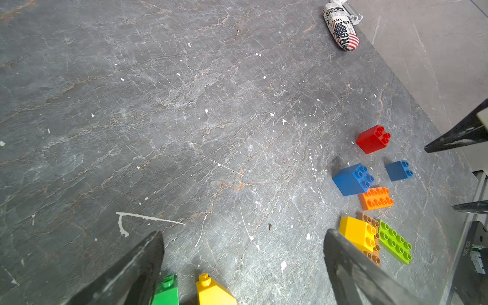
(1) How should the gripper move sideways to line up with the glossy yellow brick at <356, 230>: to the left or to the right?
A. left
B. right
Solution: B.
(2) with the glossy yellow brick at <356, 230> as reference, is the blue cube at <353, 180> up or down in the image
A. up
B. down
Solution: A.
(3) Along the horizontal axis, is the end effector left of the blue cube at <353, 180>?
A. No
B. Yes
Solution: B.
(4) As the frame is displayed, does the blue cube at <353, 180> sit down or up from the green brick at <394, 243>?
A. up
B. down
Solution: A.
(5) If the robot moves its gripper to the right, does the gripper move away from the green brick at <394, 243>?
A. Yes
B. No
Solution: B.
